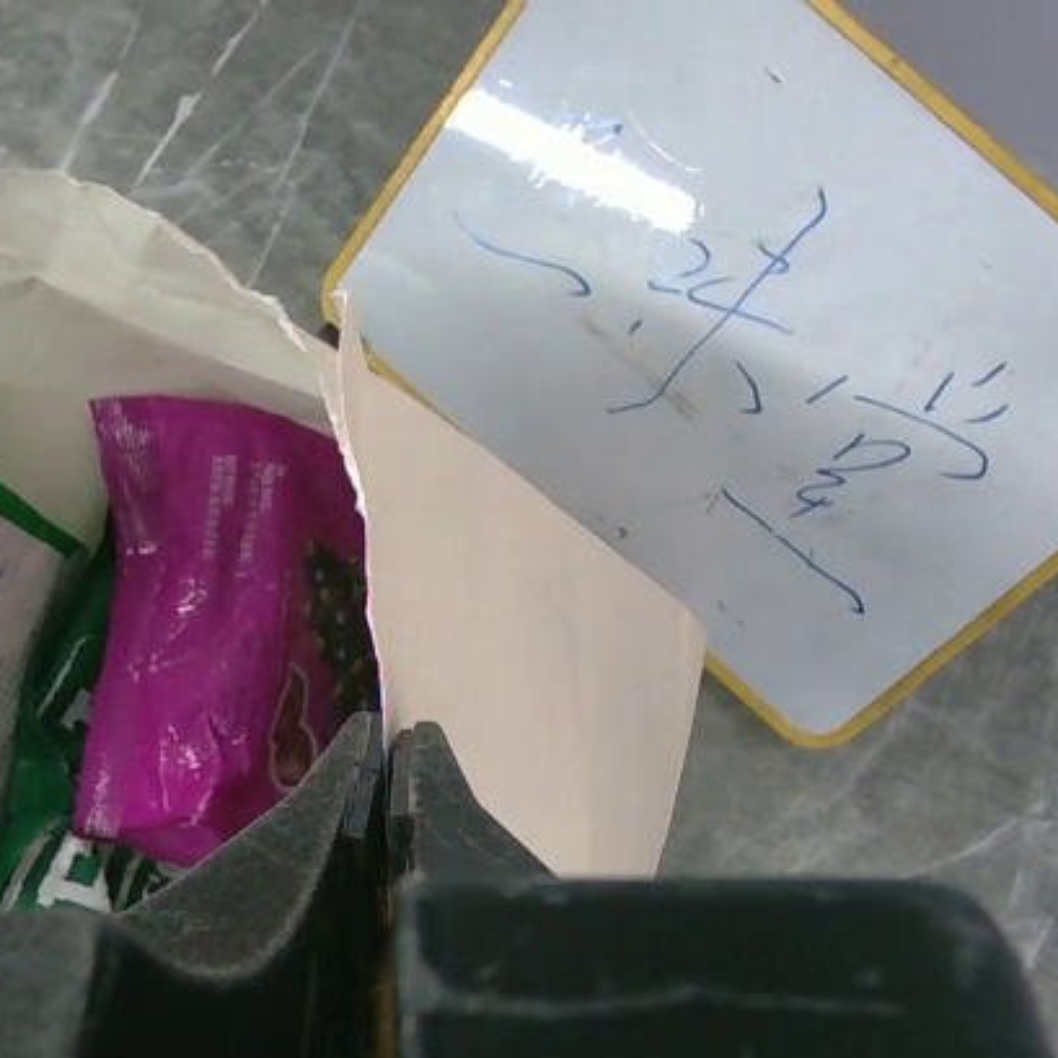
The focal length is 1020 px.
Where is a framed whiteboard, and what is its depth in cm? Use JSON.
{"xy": [694, 257], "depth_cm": 39.2}
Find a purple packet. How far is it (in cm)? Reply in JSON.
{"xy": [236, 666], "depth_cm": 28.5}
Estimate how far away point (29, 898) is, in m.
0.278
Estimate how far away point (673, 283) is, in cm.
39.7
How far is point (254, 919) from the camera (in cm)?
7.6
